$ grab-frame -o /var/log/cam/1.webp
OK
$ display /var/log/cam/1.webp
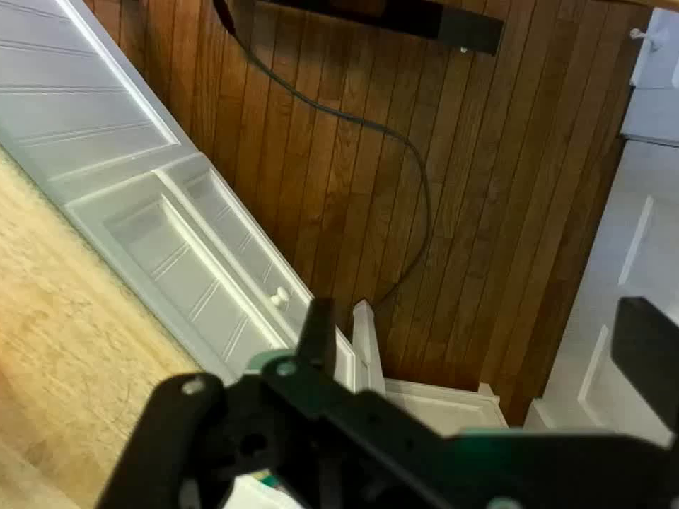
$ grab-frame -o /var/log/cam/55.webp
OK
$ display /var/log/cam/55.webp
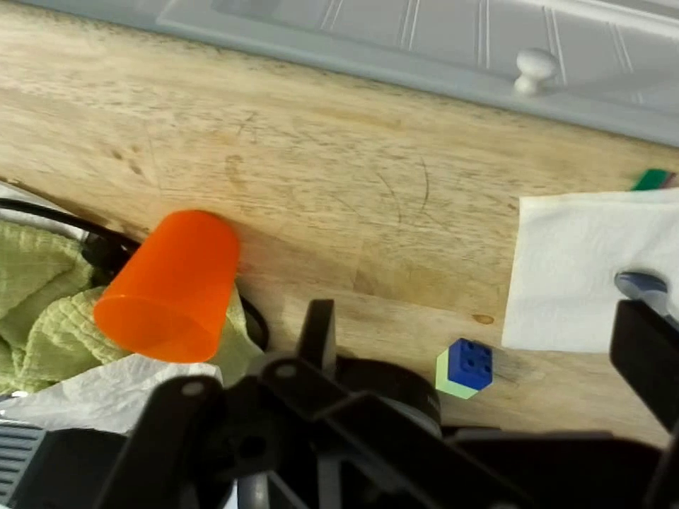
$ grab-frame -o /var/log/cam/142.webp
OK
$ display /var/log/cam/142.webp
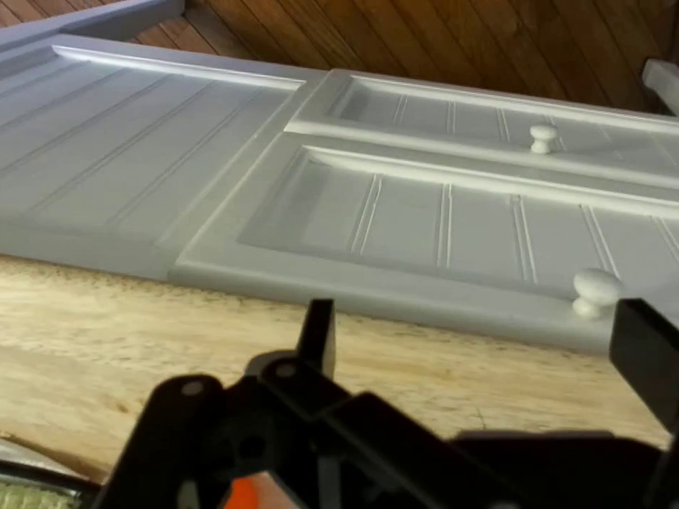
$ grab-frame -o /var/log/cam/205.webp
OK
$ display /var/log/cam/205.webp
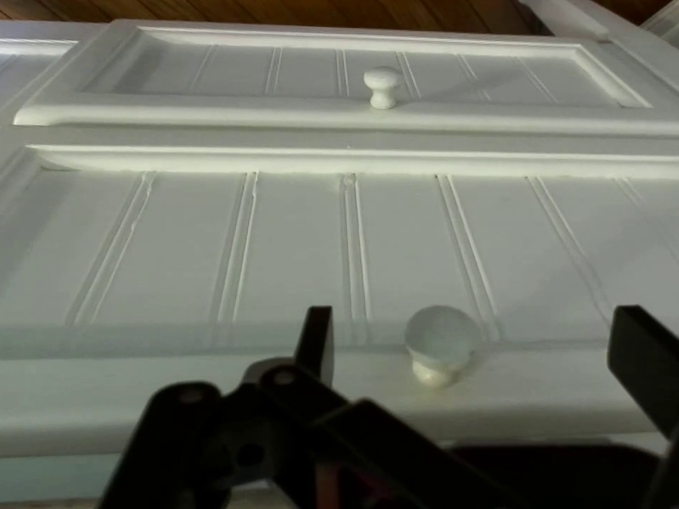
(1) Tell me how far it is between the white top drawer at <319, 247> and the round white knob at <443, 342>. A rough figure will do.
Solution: ~0.1 m
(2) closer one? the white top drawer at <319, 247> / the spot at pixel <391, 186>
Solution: the white top drawer at <319, 247>
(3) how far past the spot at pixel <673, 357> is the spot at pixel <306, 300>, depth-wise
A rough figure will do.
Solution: ~0.1 m
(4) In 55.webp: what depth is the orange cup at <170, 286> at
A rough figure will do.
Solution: ~0.3 m
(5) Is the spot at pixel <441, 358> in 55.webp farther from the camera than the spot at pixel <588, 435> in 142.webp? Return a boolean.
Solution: true
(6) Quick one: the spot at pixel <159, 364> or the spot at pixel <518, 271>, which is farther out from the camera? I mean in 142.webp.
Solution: the spot at pixel <518, 271>
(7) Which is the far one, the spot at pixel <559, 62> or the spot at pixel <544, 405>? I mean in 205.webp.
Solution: the spot at pixel <559, 62>
